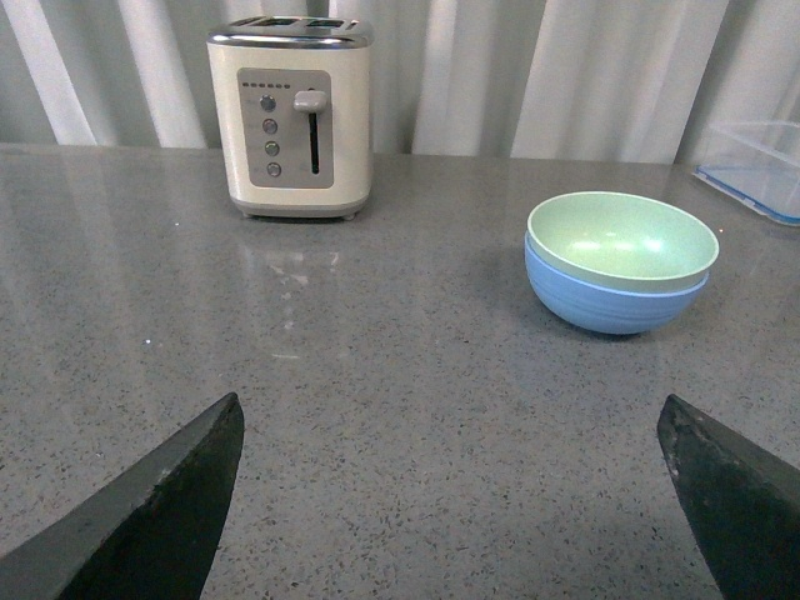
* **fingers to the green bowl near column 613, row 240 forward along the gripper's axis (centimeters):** 32
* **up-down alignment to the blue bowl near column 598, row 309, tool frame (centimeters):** down 10
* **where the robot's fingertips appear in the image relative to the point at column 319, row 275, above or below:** below
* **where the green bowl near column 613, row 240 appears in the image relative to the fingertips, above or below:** above
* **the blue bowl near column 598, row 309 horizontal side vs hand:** right
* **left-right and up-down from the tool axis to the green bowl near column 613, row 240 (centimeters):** right 17, down 9
